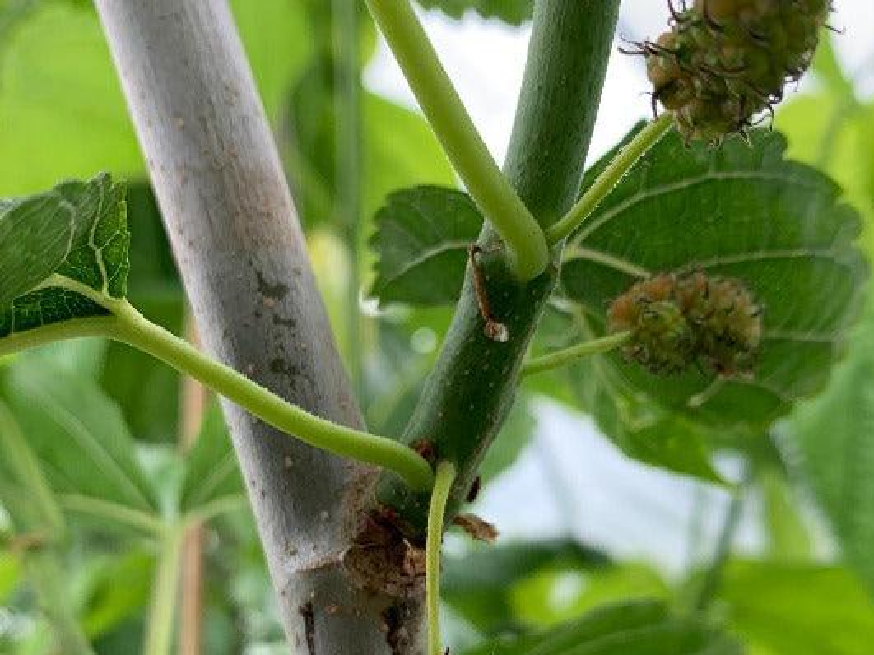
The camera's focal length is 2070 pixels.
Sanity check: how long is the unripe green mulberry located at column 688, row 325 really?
0.017 meters

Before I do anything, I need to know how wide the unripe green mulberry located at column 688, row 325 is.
0.011 meters

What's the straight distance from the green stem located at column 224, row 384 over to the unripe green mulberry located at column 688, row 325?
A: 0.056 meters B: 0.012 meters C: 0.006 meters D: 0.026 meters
A

